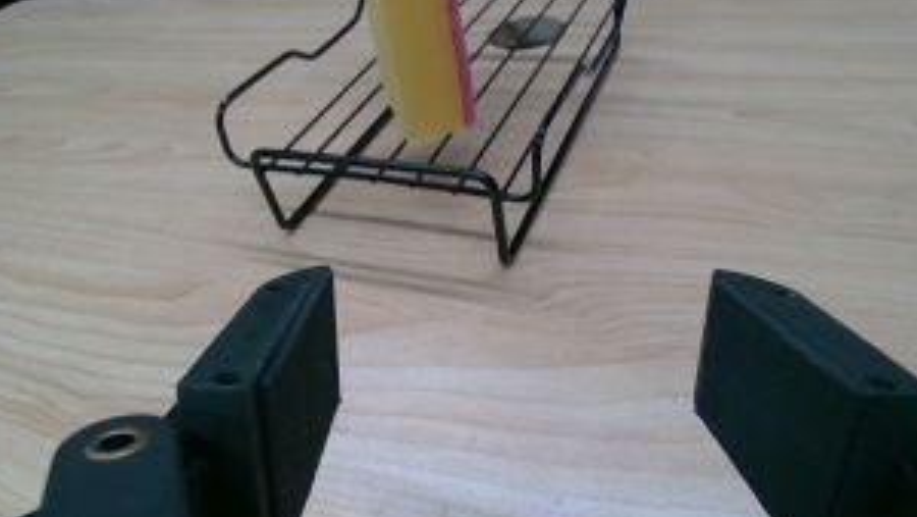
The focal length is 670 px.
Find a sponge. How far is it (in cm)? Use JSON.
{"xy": [414, 1], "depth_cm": 23.7}
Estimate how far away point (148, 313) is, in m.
0.279
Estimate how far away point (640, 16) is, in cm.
41.4
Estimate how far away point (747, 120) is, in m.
0.313
